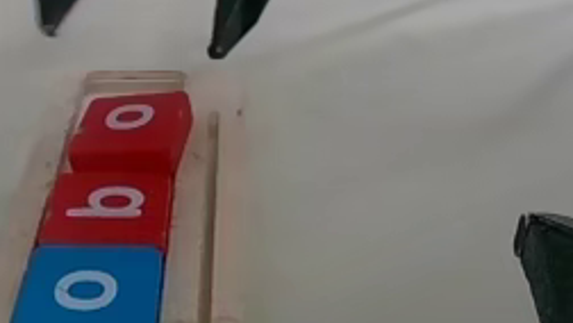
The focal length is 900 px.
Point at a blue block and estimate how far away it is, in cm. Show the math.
Position in the image: (87, 292)
Endpoints: (21, 289), (160, 296)
Span in pixels = √((160 - 21)² + (296 - 289)²) = 139 px
Actual span ≈ 3.3 cm
Distance = focal length × actual span / span in pixels = 900 × 3.3 / 139 = 21.4 cm
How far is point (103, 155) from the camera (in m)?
0.253
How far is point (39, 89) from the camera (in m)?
0.320
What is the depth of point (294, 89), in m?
0.314
